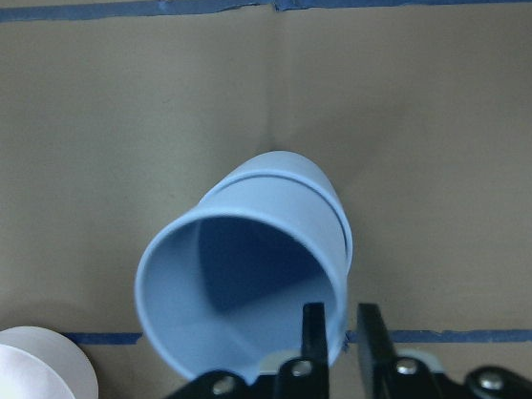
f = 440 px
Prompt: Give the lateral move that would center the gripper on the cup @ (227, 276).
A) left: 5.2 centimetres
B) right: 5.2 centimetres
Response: A)

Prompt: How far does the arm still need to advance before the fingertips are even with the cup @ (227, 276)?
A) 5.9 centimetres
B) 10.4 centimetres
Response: A)

